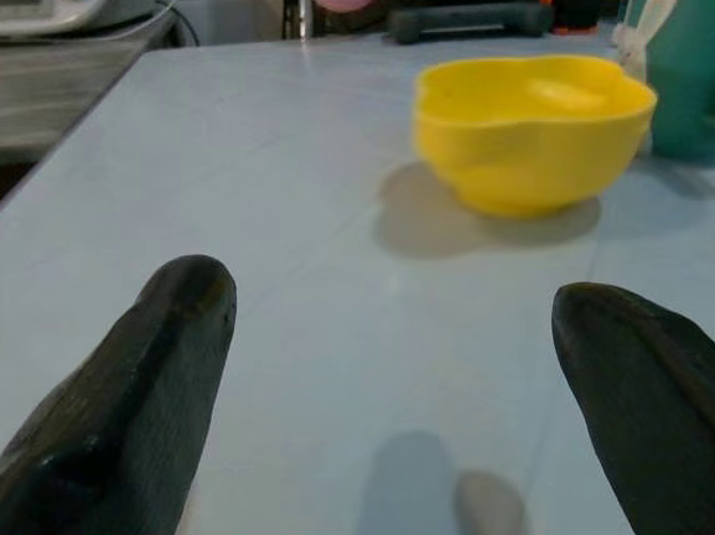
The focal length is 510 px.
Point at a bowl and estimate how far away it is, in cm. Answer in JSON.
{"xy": [526, 130], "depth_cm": 19.4}
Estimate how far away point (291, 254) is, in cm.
21.4
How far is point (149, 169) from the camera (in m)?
0.297
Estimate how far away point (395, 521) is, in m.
0.119
